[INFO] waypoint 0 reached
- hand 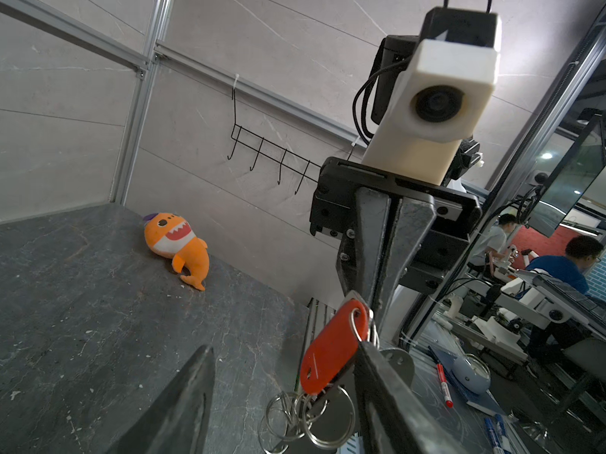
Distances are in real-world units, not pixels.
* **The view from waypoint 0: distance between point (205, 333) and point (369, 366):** 0.513 m
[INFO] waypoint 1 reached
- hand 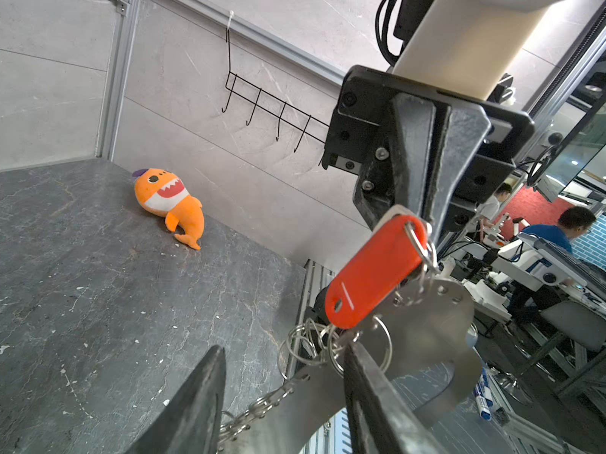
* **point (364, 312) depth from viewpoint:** 0.094 m
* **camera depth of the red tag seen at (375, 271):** 0.096 m
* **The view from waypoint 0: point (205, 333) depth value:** 0.519 m
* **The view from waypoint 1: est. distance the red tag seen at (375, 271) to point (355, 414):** 0.043 m
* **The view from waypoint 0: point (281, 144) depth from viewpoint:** 0.734 m
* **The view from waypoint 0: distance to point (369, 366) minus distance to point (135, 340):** -0.349 m
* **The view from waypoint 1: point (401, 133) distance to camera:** 0.117 m
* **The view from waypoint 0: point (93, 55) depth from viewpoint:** 0.566 m
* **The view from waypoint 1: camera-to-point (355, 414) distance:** 0.082 m
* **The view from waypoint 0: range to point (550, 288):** 0.541 m
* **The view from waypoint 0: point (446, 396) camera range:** 0.695 m
